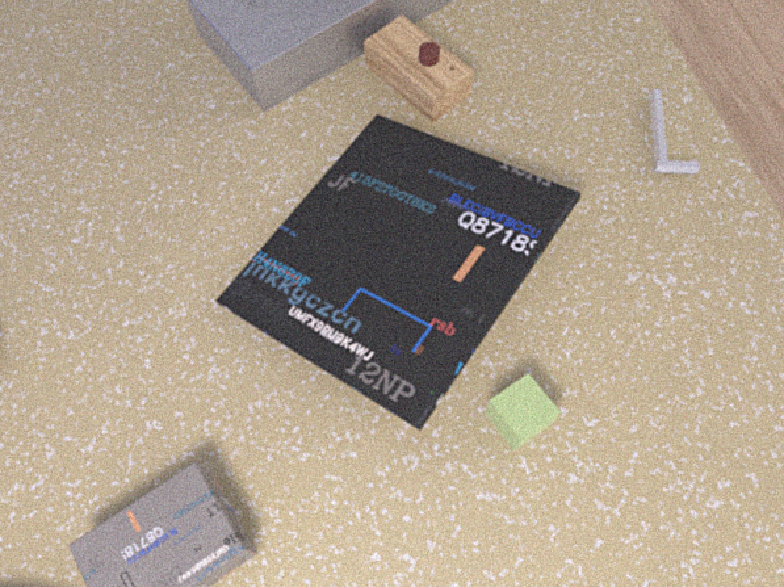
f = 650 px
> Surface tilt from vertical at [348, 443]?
approximately 90°
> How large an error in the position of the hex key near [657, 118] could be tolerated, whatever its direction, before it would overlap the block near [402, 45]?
approximately 0.124 meters
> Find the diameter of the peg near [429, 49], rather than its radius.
approximately 0.015 meters
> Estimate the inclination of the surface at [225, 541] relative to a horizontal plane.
approximately 0°
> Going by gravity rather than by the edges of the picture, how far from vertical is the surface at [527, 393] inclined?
approximately 90°
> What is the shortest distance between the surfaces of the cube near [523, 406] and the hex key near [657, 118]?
approximately 0.177 meters
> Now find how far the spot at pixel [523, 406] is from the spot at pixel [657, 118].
approximately 0.234 meters
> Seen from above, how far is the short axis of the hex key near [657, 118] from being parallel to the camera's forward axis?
approximately 85°
